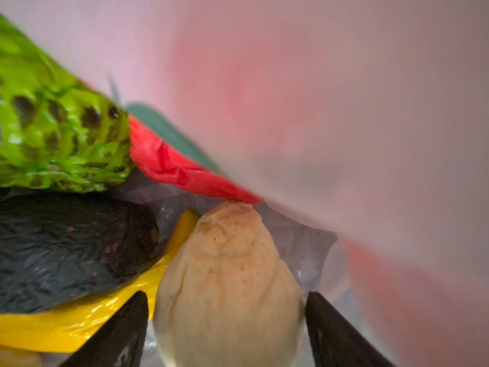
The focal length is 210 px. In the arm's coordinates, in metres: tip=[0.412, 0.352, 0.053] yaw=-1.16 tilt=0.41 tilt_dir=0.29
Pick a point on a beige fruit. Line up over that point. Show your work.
Beige fruit: at (226, 254)
Where the gripper would land: (232, 301)
Gap right in the image ≈ -0.002 m
Gap up in the image ≈ 0.025 m
Image right, in the arm's axes = (cos(yaw), sin(yaw)) = (cos(-1.16), sin(-1.16)) = (0.399, -0.917)
Image up, in the arm's axes = (-sin(yaw), cos(yaw)) = (0.917, 0.399)
Move = gap right × image right + gap up × image up = -0.002 × (0.399, -0.917) + 0.025 × (0.917, 0.399) = (0.022, 0.012) m
Target = tip + move = (0.412, 0.352) + (0.022, 0.012) = (0.434, 0.364) m
Length of the move = √(0.022² + 0.012²) = 0.025 m
Lined up already (within 0.02 m)? 0.025 ≥ 0.02, so no
